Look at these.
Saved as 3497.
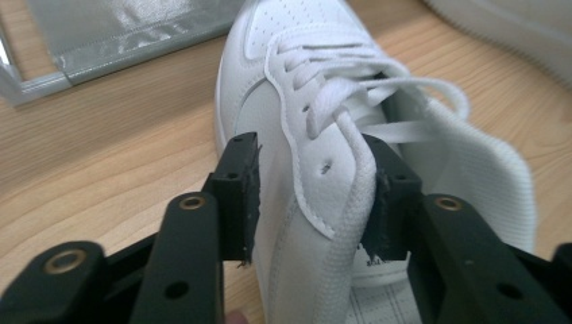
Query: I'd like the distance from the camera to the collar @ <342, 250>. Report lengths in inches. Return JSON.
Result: {"value_in": 2.9}
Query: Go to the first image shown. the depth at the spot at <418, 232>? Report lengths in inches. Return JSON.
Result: {"value_in": 2.9}
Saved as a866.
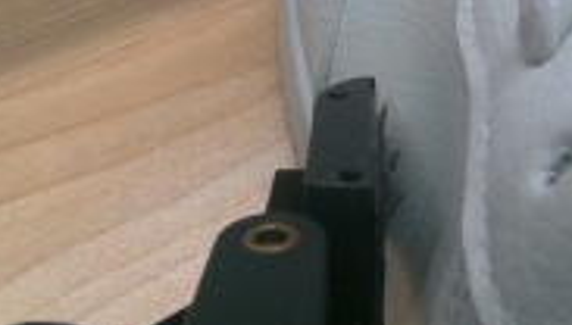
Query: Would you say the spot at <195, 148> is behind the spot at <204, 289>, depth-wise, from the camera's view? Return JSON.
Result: {"value": true}
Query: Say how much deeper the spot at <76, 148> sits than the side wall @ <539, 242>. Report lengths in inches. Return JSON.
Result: {"value_in": 3.8}
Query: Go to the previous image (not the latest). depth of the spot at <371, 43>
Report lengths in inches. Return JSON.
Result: {"value_in": 5.7}
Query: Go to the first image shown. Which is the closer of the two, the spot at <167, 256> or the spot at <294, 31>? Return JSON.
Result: {"value": "spot at <167, 256>"}
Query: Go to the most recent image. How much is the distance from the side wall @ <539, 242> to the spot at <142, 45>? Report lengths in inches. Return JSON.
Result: {"value_in": 5.0}
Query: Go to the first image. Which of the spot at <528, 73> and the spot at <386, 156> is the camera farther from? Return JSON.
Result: {"value": "spot at <528, 73>"}
